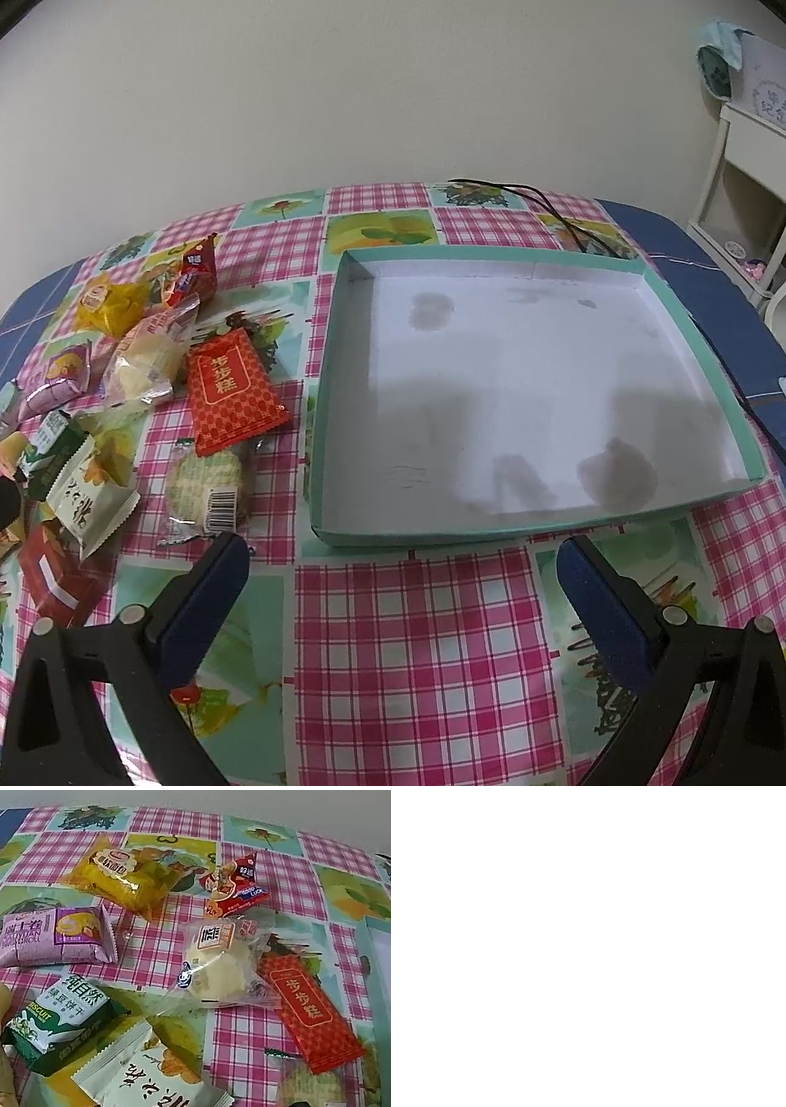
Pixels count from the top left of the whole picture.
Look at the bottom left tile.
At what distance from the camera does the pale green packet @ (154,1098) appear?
Approximately 0.188 metres.

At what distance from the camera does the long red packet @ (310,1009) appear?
Approximately 0.254 metres.

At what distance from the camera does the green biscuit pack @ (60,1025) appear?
Approximately 0.206 metres.

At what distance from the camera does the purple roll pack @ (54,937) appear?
Approximately 0.253 metres.

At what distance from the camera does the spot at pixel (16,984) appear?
Approximately 0.256 metres.

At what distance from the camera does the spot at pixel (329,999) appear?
Approximately 0.289 metres.

